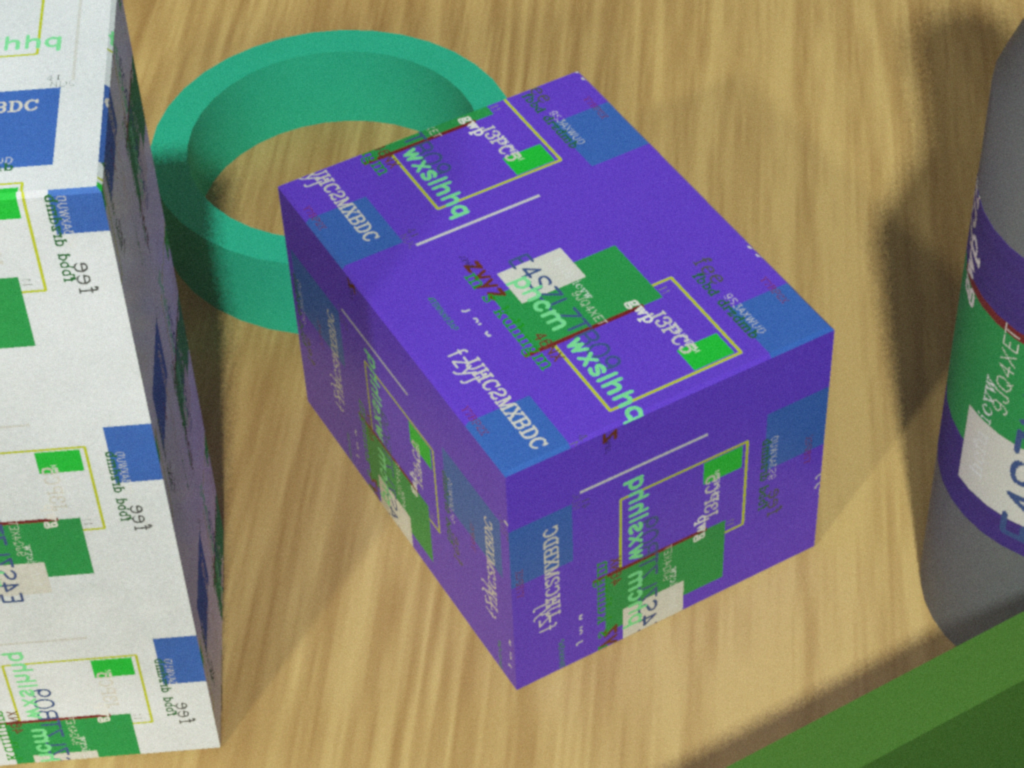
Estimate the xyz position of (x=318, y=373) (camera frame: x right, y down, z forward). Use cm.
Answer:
(-4.6, -0.2, 53.5)

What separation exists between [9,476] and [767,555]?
176mm

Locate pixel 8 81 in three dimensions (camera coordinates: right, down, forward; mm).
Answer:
(-87, -52, 392)

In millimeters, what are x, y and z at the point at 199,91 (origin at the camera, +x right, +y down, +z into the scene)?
(-83, -78, 603)

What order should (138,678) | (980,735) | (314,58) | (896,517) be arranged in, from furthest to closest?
(314,58), (896,517), (138,678), (980,735)

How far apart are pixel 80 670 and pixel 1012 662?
0.186 m

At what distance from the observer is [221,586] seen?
1.674 feet

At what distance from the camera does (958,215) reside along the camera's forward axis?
594mm

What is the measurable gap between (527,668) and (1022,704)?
0.400 ft

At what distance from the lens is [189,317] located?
577 mm

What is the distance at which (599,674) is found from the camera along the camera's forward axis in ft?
1.618

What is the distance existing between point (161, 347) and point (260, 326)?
5.47 inches

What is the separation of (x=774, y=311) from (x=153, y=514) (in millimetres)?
135

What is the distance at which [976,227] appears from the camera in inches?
16.89

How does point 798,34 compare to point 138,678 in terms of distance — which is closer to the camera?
point 138,678

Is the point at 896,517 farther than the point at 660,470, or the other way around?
the point at 896,517

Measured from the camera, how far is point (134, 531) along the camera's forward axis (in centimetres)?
43.1

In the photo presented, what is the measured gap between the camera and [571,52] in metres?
0.649

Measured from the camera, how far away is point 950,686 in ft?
1.298

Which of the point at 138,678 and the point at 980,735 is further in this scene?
the point at 138,678

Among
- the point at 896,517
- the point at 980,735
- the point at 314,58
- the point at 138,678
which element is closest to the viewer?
the point at 980,735

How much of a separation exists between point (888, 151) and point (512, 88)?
107mm

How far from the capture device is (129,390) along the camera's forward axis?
0.404 meters
